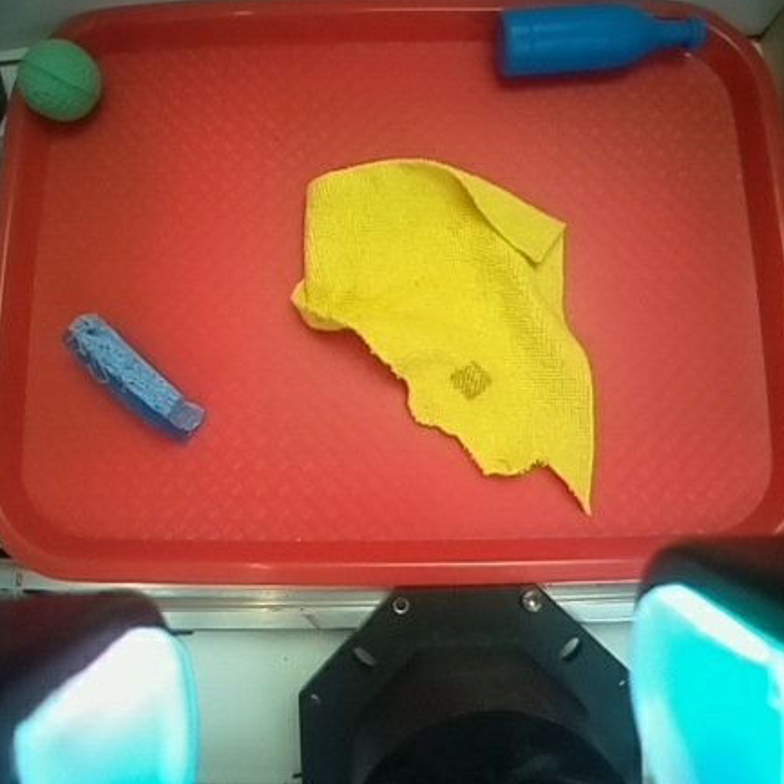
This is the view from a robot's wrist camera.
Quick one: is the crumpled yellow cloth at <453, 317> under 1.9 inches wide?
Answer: No.
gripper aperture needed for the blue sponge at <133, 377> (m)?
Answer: About 0.021 metres, judging by the image.
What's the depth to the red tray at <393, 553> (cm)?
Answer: The camera is 27.4 centimetres from the red tray at <393, 553>.
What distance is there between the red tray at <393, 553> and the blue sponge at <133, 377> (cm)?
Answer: About 14.2 centimetres apart.
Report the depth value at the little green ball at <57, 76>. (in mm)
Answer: Approximately 282 millimetres.
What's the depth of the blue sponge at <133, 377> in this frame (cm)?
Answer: The camera is 26.4 centimetres from the blue sponge at <133, 377>.
